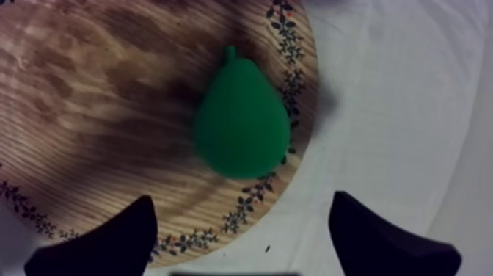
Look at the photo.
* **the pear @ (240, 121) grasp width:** 0.061 meters
